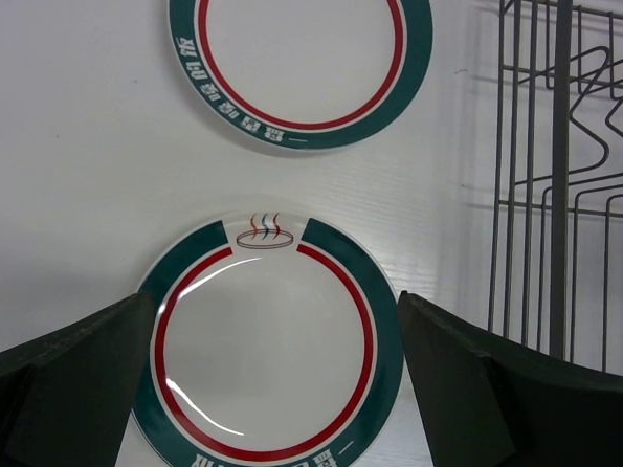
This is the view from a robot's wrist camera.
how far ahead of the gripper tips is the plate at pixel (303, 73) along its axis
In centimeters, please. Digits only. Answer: 22.4
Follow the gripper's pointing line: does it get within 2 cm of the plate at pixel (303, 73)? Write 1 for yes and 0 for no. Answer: 0
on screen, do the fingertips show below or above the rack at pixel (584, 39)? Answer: below
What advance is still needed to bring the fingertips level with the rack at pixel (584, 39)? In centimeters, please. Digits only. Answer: 28.4
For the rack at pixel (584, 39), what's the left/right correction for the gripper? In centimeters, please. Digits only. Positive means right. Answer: 26.3
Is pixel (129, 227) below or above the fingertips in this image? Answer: above
